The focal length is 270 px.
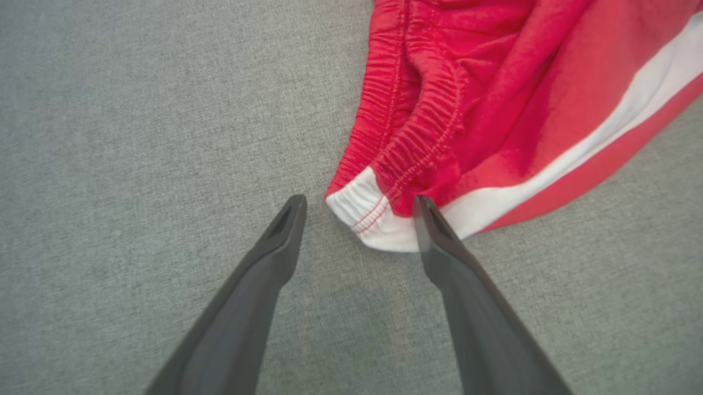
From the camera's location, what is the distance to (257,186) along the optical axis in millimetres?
124

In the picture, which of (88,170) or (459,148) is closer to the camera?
(459,148)

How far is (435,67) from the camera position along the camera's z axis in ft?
0.357

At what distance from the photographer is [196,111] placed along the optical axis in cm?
13.6

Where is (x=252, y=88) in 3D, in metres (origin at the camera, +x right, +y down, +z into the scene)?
(-0.052, -0.051, 0.138)

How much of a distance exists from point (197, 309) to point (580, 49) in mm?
184

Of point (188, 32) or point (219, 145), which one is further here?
point (188, 32)

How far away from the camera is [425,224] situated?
0.281 ft

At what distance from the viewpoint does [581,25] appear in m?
0.098

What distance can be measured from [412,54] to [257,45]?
86 mm

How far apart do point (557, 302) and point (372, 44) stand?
14.4cm

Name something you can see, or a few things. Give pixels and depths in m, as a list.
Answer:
- grey fabric-covered table (110, 164): 0.131 m
- red shorts (495, 99): 0.106 m

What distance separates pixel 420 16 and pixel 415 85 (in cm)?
3.4

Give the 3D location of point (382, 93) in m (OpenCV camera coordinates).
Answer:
(0.014, -0.042, 0.121)

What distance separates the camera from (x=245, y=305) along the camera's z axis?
6.6 cm

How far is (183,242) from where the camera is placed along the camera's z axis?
11.9 cm

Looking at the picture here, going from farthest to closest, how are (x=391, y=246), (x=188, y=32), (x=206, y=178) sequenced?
(x=188, y=32)
(x=206, y=178)
(x=391, y=246)

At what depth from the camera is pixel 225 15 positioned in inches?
6.10
